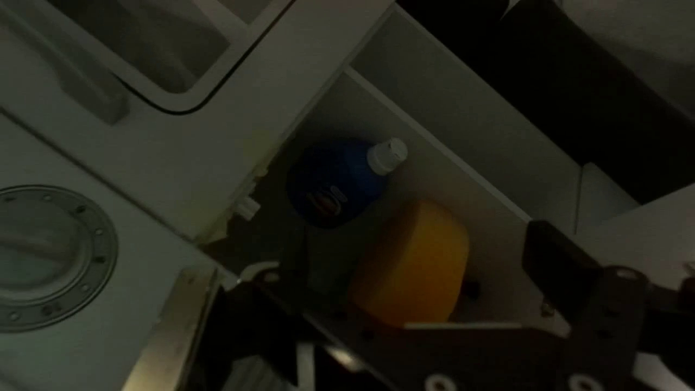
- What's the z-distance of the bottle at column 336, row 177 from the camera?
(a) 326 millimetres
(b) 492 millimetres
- (a)
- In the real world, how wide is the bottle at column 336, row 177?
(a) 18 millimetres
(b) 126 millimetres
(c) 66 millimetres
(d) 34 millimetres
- (c)
